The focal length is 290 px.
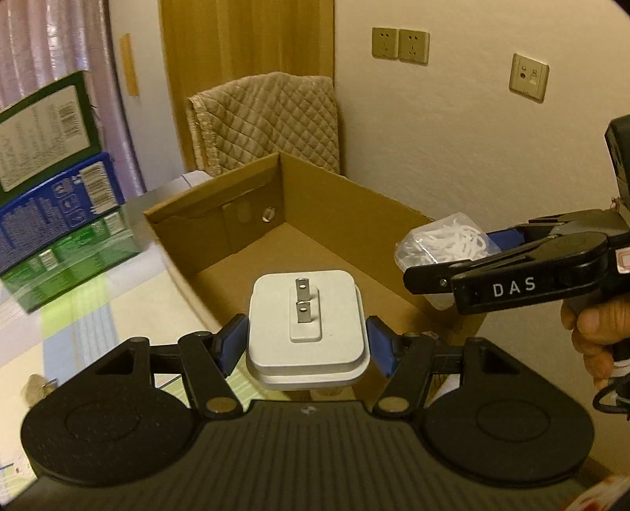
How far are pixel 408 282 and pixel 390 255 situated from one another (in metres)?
0.163

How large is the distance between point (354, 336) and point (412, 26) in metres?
0.745

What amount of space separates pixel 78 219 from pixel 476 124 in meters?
0.798

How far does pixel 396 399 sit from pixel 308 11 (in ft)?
2.829

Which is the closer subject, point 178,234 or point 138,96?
point 178,234

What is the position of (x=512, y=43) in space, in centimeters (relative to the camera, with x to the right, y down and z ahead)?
(42.2, -42.8, 38.1)

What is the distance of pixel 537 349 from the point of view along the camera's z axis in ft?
2.083

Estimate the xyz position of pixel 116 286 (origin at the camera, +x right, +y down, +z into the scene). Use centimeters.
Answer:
(-29.6, 5.6, 38.3)

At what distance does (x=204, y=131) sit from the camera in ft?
1.822

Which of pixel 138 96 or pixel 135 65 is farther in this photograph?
pixel 138 96

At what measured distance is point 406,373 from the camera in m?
0.074

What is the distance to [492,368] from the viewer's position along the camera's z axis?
0.075 meters

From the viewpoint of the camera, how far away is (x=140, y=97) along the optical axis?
2.353 feet

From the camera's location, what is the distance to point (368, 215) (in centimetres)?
33.7

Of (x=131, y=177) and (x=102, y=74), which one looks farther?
(x=131, y=177)

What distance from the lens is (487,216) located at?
25.36 inches

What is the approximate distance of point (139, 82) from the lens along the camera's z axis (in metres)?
0.666
